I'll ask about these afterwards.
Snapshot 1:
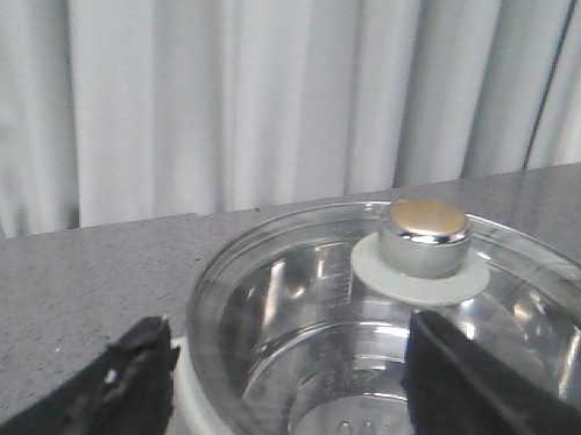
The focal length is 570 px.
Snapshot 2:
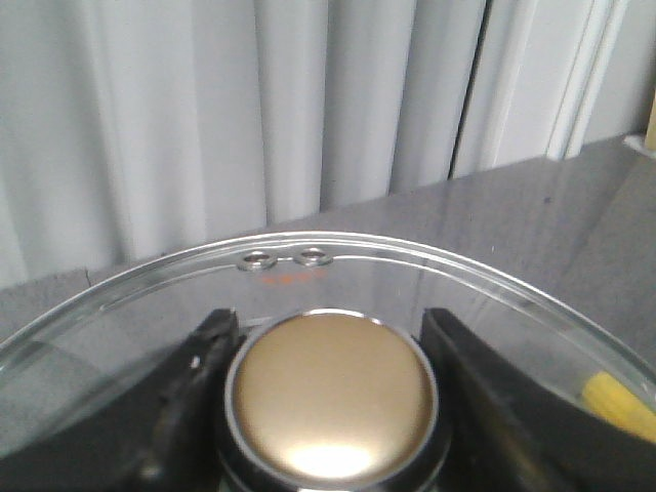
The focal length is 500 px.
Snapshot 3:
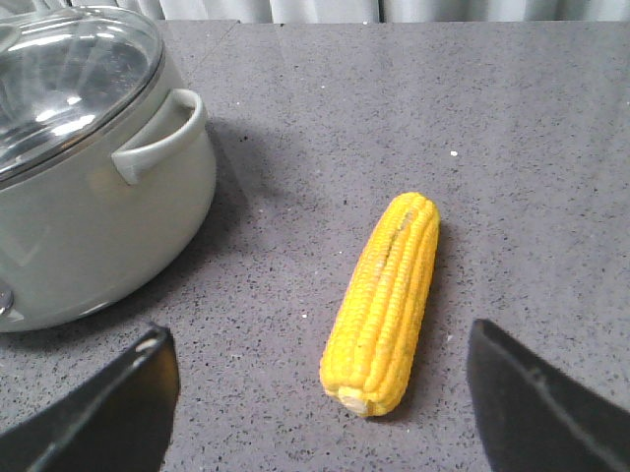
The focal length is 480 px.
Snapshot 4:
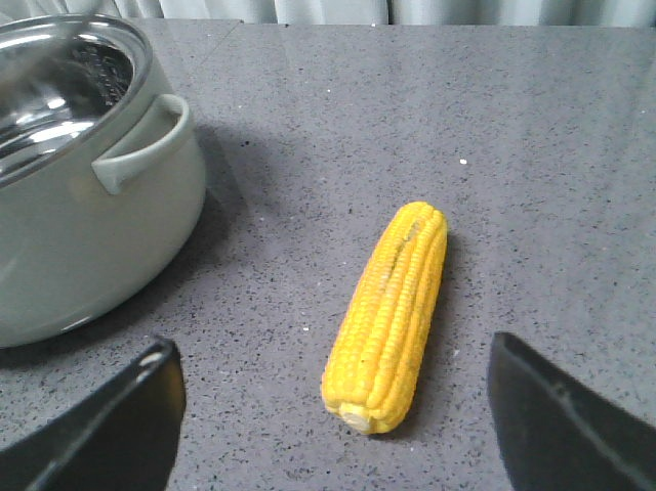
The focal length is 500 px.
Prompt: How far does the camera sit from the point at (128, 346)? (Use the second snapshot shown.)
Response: It's about 175 mm away.

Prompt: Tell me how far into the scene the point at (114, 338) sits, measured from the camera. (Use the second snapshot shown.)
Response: I'd say 173 mm.

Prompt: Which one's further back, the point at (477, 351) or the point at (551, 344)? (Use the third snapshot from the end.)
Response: The point at (551, 344) is deeper.

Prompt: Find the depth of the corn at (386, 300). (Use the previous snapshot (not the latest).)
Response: The depth is 275 mm.

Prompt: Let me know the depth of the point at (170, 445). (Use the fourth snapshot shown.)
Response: Roughly 93 mm.

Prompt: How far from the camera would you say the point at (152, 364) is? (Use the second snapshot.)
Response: Approximately 176 mm.

